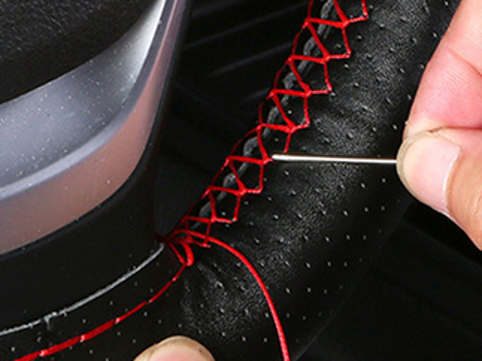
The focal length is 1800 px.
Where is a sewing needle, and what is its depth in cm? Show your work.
Location: (333, 160)
Endpoints: (272, 157), (396, 161)
Size in the image = √((396 − 272)² + (161 − 157)²) = 124 px
Real size ≈ 2.9 cm
Distance from the camera = focal length × real size ÷ size in the image = 1800 × 2.9 ÷ 124 = 42.1 cm
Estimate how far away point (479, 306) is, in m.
0.543
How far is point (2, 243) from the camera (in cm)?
37.9
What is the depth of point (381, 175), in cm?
42.9
